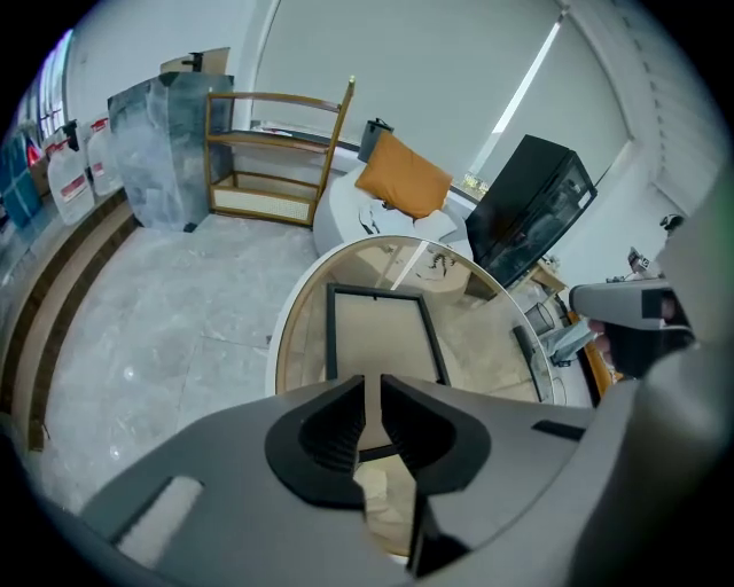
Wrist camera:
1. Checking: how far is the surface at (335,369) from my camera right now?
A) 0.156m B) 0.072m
A
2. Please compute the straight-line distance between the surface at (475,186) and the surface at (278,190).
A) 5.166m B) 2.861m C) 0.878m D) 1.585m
D
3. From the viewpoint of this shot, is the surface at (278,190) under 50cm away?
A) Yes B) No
B
